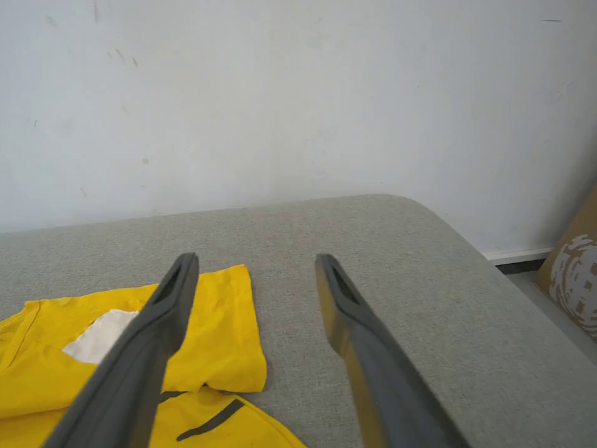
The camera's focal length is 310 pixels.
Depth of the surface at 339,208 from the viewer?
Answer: The camera is 46.4 centimetres from the surface at 339,208.
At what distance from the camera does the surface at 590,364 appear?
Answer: Around 28.2 centimetres.
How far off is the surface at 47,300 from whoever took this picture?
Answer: The depth is 26.8 centimetres.
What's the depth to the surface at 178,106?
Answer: Roughly 45.5 centimetres from the viewpoint.
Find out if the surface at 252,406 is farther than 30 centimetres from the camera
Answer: no
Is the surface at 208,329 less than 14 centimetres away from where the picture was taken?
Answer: no
